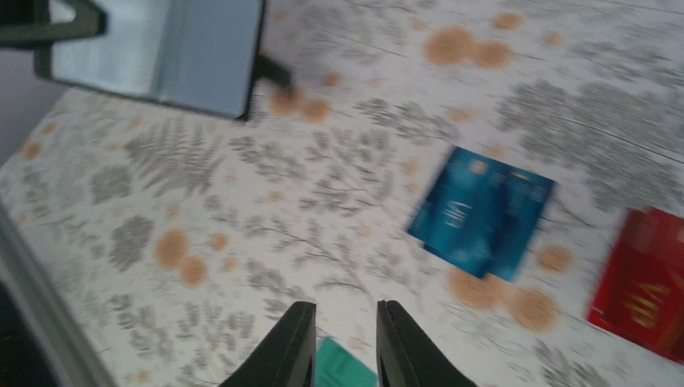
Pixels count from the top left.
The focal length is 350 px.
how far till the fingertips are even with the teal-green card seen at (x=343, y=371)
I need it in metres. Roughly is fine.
Around 0.11 m
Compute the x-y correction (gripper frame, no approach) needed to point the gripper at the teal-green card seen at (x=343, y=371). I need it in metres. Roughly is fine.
Left: 0.01 m, down: 0.16 m
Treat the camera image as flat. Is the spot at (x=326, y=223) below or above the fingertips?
Above
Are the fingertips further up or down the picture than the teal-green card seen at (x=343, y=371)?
Up
